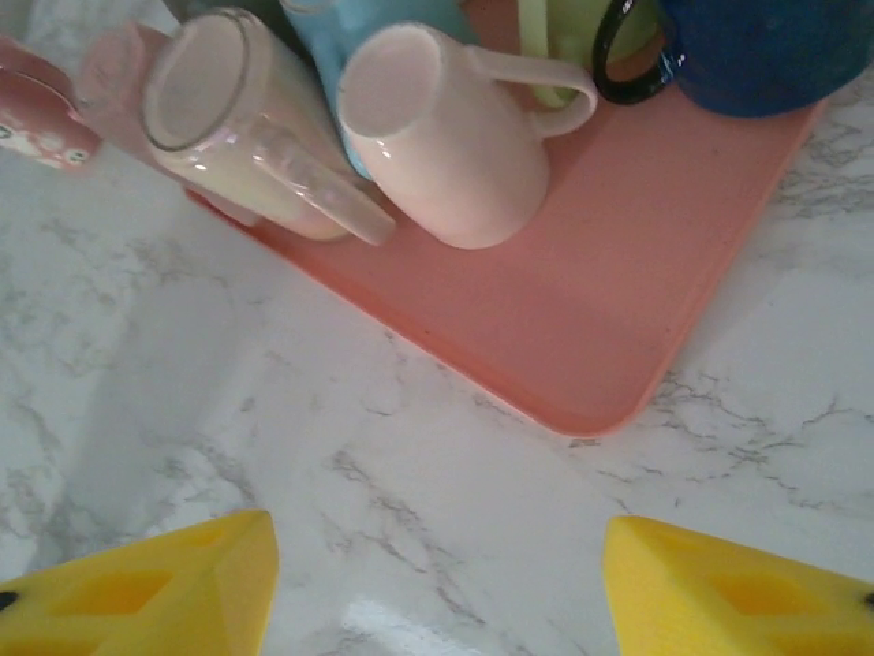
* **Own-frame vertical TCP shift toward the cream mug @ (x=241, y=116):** up
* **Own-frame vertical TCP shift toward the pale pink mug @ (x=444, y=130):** up
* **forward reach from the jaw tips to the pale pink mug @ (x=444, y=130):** 162 mm
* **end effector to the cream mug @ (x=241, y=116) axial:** 190 mm
